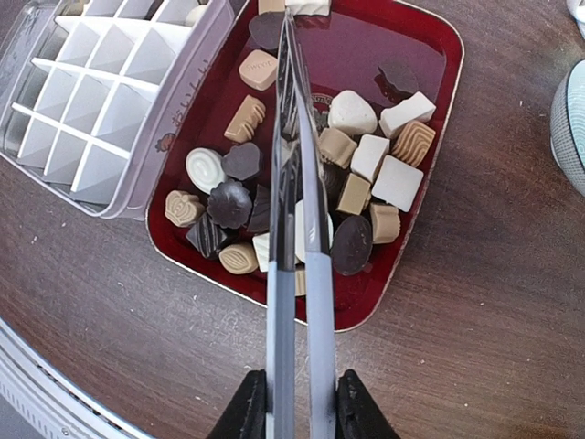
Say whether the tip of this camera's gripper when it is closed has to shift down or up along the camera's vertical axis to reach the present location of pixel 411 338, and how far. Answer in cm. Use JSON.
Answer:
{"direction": "down", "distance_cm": 3.1}

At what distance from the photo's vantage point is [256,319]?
21.0 centimetres

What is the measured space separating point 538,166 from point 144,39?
30.8 centimetres

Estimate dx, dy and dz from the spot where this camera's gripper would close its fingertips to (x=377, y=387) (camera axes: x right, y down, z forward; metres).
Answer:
(0.058, 0.070, 0.107)

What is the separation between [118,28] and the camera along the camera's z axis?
0.18 m

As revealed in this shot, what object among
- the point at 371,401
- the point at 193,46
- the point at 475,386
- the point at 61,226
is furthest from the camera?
the point at 61,226

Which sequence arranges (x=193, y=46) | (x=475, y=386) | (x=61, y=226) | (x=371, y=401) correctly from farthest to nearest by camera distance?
(x=61, y=226), (x=475, y=386), (x=193, y=46), (x=371, y=401)

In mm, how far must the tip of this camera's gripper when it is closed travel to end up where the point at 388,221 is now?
112

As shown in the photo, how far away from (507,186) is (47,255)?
407mm

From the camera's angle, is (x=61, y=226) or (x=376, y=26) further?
(x=61, y=226)

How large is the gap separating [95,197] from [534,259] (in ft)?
1.09

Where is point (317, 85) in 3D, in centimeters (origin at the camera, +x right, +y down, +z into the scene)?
(1.5, -9.4, 20.9)

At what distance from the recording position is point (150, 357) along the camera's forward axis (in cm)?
21.8

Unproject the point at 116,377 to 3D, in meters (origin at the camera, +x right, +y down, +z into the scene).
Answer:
(-0.162, 0.144, 0.221)

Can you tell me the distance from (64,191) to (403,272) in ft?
0.82

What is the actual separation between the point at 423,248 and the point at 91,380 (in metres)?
0.32

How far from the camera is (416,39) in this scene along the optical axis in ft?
0.66

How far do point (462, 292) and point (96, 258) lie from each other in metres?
0.29

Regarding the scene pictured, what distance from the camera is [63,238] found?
0.756 ft

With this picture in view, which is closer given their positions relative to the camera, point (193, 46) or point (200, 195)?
point (193, 46)

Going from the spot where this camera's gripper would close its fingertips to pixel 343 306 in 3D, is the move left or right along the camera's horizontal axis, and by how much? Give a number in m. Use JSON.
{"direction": "right", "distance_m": 0.029}

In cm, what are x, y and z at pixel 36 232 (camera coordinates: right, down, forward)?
(-26.3, 1.6, 23.5)

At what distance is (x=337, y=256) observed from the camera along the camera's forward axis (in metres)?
0.18

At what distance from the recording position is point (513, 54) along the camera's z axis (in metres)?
0.20

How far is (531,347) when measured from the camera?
18.6 cm

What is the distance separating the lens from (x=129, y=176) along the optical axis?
16.8 centimetres
